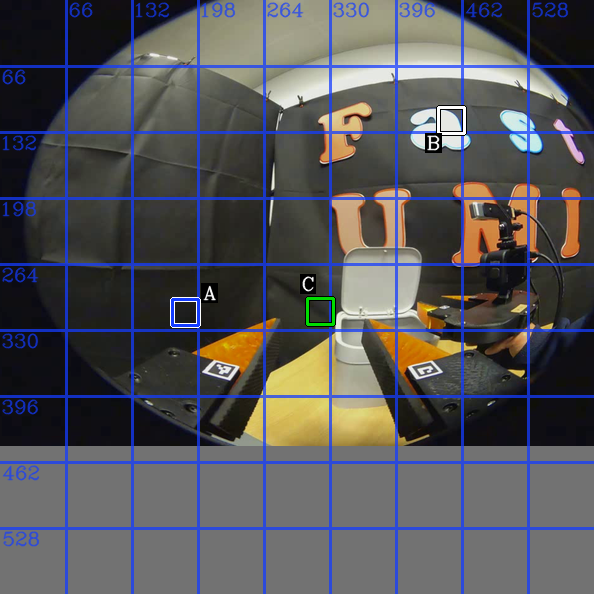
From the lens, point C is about 0.905 metres away.
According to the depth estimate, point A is 0.613 metres from the camera.
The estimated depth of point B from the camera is 0.560 metres.
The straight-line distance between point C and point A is 0.637 metres.
